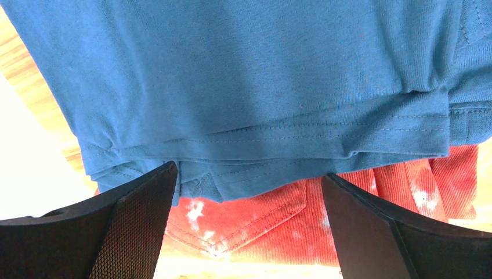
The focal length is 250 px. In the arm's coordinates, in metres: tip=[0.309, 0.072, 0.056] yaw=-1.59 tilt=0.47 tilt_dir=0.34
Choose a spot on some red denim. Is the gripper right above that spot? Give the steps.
Red denim: pixel (255, 215)
Going straight down, the gripper lands at: (249, 173)
Error right in the picture ~ 0.006 m
Error up in the picture ~ -0.029 m
Picture right, in the arm's axes = (cos(yaw), sin(yaw)) = (cos(-1.59), sin(-1.59)) = (-0.019, -1.000)
Picture up, in the arm's axes = (-sin(yaw), cos(yaw)) = (1.000, -0.019)
Move = error right * picture right + error up * picture up = 0.006 * (-0.019, -1.000) + (-0.029) * (1.000, -0.019) = (-0.029, -0.005) m
Target = tip + move = (0.309, 0.072) + (-0.029, -0.005) = (0.280, 0.067) m
Length of the move = sqrt((-0.029)**2 + (-0.005)**2) = 0.029 m
Lined up (within 0.02 m)? 0.029 >= 0.02, so no
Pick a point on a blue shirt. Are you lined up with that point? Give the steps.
Blue shirt: pixel (261, 75)
Going straight down, the gripper lands at: (249, 173)
Error right in the picture ~ 0.007 m
Error up in the picture ~ 0.058 m
Picture right, in the arm's axes = (cos(yaw), sin(yaw)) = (cos(-1.59), sin(-1.59)) = (-0.019, -1.000)
Picture up, in the arm's axes = (-sin(yaw), cos(yaw)) = (1.000, -0.019)
Move = error right * picture right + error up * picture up = 0.007 * (-0.019, -1.000) + 0.058 * (1.000, -0.019) = (0.058, -0.008) m
Target = tip + move = (0.309, 0.072) + (0.058, -0.008) = (0.367, 0.064) m
Length of the move = sqrt(0.058**2 + (-0.008)**2) = 0.059 m
Lined up (within 0.02 m)? 0.059 >= 0.02, so no
